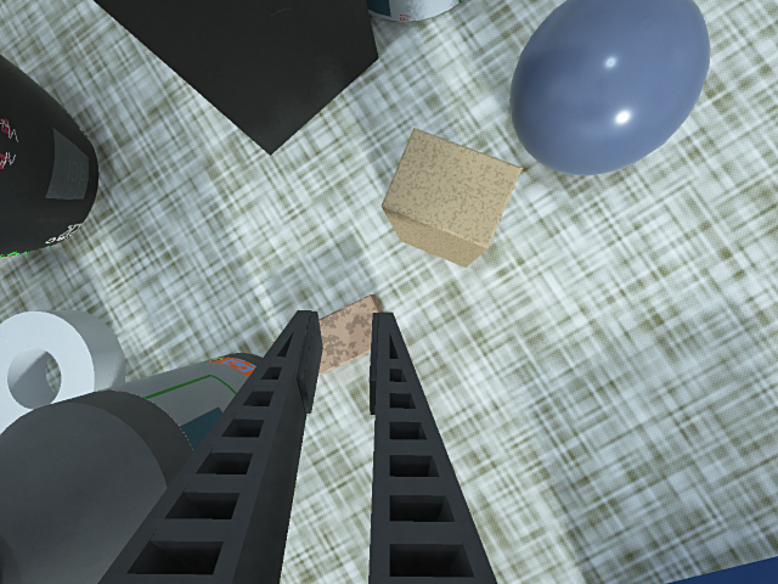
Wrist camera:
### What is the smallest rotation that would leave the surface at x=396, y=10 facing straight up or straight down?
90 degrees.

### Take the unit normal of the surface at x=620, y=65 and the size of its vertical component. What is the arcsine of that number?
67 degrees.

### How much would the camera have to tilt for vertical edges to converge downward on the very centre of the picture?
7 degrees.

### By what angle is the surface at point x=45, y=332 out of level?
0 degrees.

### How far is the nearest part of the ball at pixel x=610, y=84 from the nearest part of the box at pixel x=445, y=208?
25 millimetres.

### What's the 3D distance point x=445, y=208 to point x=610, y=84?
68 millimetres.

